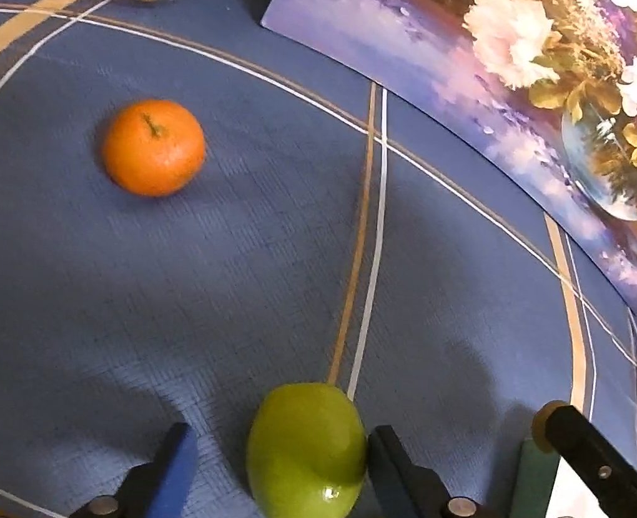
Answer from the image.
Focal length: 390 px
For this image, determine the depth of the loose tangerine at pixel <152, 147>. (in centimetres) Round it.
12 centimetres, roughly.
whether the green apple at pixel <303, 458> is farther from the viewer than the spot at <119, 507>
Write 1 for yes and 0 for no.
1
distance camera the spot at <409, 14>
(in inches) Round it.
9 inches or so.
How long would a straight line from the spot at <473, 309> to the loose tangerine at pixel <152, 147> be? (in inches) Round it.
I get 7 inches.
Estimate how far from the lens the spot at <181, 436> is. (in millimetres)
Roughly 94 millimetres from the viewpoint.
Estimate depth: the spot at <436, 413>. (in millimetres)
The depth is 164 millimetres.
